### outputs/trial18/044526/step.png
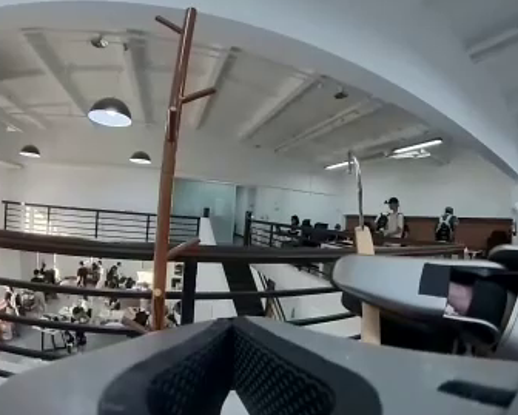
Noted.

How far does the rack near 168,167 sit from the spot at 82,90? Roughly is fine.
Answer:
5.4 m.
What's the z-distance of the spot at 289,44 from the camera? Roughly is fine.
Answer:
1.2 m.
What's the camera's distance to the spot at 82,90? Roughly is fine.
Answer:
3.8 m.
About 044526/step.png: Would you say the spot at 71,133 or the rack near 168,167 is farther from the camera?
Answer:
The spot at 71,133.
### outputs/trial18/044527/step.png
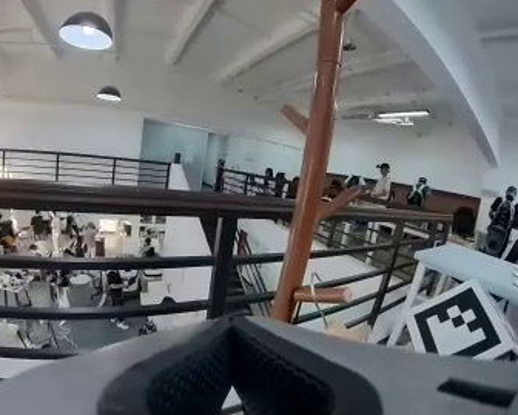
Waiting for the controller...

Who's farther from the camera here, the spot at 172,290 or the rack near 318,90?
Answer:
The spot at 172,290.
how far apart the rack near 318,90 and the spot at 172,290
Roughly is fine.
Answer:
5.0 m.
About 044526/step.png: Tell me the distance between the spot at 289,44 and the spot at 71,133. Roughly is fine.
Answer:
6.2 m.
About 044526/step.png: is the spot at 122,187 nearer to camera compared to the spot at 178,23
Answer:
Nope.
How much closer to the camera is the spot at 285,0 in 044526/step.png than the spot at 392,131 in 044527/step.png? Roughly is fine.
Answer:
4.6 m.
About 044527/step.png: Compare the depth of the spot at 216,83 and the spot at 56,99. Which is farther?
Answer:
The spot at 216,83.
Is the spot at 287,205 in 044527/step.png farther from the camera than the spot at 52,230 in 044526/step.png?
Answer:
Nope.
